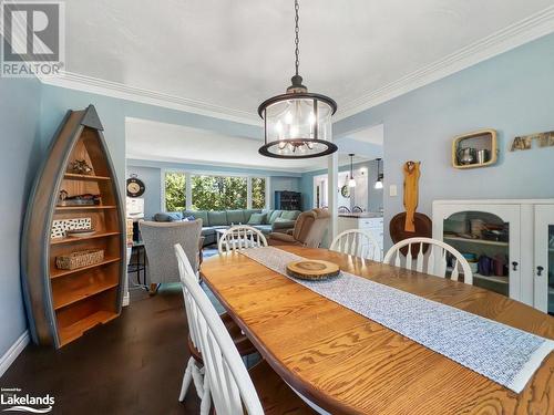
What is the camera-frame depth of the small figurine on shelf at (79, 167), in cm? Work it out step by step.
Edges: (68, 166), (92, 169)
True size across the line of sight ≈ 22.2 cm
Size in pixels = √((92 − 68)² + (169 − 166)²) = 24 px
Focal length ≈ 240 px
Distance from the camera = focal length × true size ÷ size in pixels = 240 × 22.2 ÷ 24 = 222.0 cm
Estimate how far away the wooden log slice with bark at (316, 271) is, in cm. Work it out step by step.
Edges: (286, 269), (340, 271)
True size across the line of sight ≈ 29.8 cm
Size in pixels = √((340 − 286)² + (271 − 269)²) = 54 px
Distance from the camera = focal length × true size ÷ size in pixels = 240 × 29.8 ÷ 54 = 132.4 cm
